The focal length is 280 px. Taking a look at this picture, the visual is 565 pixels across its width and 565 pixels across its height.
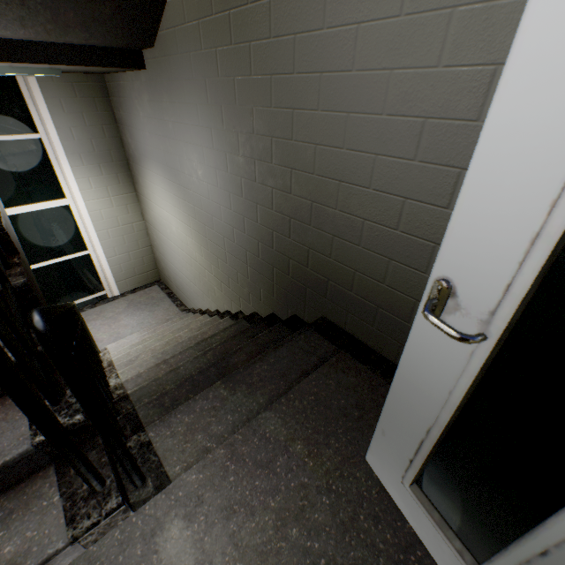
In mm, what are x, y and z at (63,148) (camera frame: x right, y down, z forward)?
(-3027, -1846, 3898)

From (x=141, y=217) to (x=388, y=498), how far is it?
522cm

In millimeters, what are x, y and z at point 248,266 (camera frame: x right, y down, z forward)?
(-334, -160, 2773)

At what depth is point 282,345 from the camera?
1914 millimetres

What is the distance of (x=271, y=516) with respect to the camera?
1.14m

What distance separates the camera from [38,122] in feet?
12.3

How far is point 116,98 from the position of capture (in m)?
3.85

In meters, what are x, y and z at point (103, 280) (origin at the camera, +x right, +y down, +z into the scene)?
(-3.27, -0.04, 5.17)

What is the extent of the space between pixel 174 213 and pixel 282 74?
2.61 metres

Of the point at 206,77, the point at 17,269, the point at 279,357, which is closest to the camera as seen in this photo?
the point at 17,269

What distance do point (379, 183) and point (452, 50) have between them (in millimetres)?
542

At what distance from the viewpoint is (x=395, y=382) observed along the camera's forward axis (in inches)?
39.1

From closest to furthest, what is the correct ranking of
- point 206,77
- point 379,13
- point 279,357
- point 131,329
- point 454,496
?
point 454,496, point 379,13, point 279,357, point 206,77, point 131,329

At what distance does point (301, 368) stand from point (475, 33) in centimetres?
169

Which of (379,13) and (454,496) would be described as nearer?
(454,496)

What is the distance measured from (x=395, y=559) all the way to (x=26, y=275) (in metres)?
1.98

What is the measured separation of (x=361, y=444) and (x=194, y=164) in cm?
277

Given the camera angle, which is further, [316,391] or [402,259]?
[316,391]

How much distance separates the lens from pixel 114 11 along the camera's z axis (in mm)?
2139

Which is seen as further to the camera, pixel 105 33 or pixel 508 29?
pixel 105 33

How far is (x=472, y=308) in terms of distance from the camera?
0.67m

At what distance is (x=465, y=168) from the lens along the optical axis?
3.70 ft

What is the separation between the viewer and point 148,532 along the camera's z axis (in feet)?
3.60
